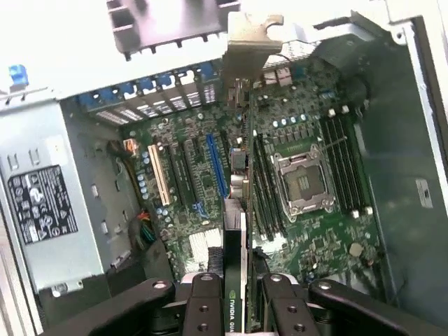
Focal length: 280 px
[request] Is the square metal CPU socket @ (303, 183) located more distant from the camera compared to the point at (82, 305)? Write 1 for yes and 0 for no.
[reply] 1
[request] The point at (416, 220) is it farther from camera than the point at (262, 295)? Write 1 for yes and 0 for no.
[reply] 1
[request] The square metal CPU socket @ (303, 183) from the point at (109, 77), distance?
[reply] 28.6 centimeters
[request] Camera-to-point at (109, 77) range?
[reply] 24.4 centimeters
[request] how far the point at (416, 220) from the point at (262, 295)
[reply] 29.2 centimeters
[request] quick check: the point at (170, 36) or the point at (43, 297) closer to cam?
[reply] The point at (43, 297)
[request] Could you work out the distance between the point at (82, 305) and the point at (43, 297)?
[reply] 3.6 centimeters
